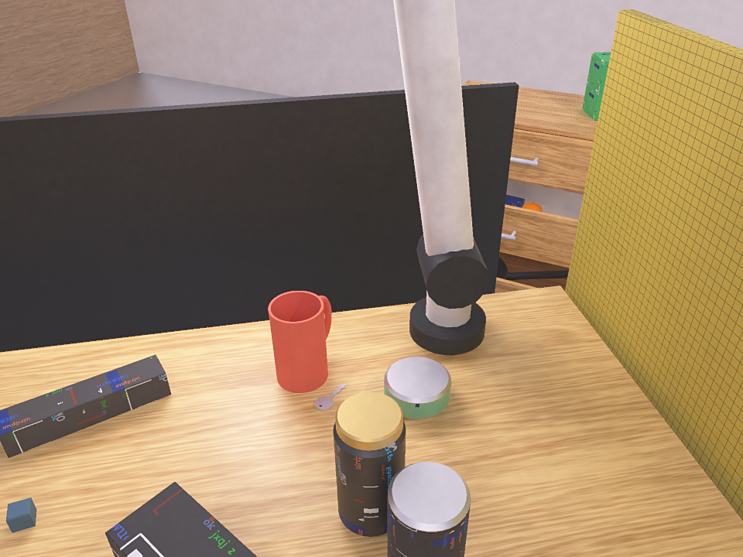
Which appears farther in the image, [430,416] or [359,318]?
[359,318]

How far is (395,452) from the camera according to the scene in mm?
583

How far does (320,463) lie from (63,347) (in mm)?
437

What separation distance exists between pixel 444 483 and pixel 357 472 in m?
0.081

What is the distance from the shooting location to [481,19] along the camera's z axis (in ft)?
11.125

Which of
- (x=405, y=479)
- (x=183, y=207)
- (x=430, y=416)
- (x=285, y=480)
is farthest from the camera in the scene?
(x=183, y=207)

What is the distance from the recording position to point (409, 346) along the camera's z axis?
2.942 ft

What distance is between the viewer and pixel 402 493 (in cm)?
55.8

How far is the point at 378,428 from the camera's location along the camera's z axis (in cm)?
57.7

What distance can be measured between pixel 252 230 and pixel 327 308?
1.284ft

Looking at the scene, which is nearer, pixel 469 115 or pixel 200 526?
pixel 200 526

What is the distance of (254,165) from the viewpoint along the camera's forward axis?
3.651 ft

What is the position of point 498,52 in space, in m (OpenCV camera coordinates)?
(0.690, -1.235, 3.437)

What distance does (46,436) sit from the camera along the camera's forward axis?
750 millimetres

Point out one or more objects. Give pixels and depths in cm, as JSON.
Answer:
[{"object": "can", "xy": [427, 511], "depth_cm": 54.2}]

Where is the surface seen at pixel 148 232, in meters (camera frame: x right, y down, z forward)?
(-0.406, -0.084, 1.146)

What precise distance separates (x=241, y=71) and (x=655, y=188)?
3971mm

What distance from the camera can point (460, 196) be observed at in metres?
0.770
